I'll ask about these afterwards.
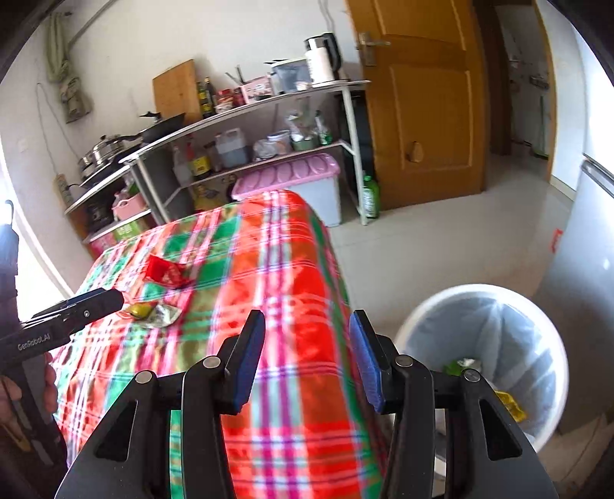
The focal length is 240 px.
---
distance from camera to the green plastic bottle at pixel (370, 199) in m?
1.142

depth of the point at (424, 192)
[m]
1.203

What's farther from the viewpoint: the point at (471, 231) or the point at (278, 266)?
point at (471, 231)

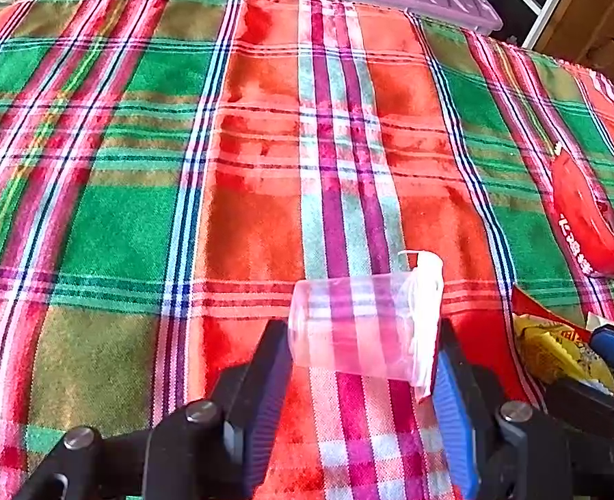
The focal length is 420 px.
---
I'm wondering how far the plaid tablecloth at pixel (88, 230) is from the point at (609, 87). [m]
0.453

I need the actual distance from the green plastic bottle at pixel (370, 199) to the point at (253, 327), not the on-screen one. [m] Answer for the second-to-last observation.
1.148

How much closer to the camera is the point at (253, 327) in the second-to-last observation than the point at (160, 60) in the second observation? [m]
0.111

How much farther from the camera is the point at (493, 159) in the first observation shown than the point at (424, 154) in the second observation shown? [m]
1.411

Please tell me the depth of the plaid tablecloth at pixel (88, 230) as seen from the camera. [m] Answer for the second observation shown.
0.149

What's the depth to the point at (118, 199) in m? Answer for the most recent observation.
0.159

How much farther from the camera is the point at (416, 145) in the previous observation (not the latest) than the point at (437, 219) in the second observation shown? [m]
0.854

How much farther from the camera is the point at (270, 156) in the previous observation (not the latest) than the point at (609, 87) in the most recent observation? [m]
0.871

